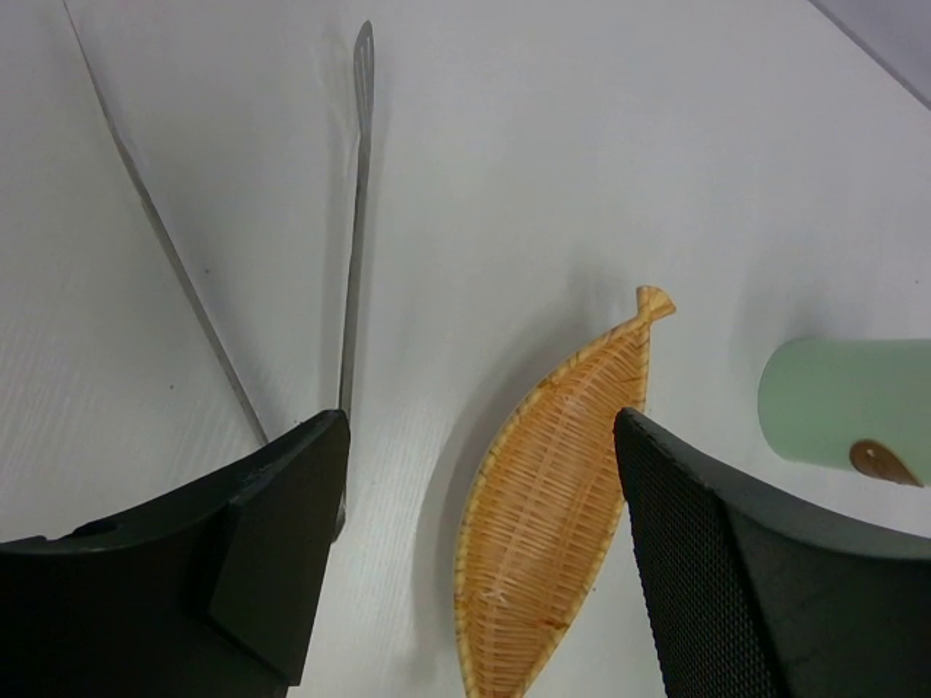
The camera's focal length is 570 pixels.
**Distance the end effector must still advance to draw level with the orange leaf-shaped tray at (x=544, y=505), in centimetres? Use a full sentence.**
Only counting the approach direction, the orange leaf-shaped tray is forward of the fingertip plane by 7.9 cm.

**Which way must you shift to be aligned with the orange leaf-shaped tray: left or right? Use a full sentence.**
For alignment with the orange leaf-shaped tray, the direction of travel is right.

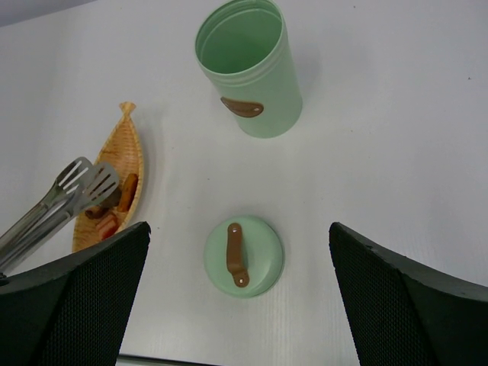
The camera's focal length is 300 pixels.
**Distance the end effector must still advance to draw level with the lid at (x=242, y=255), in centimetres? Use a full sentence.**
Only counting the approach direction, the lid at (x=242, y=255) is forward of the fingertip plane by 9.3 cm.

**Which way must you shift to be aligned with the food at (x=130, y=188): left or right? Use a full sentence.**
For alignment with the food at (x=130, y=188), the direction of travel is left.

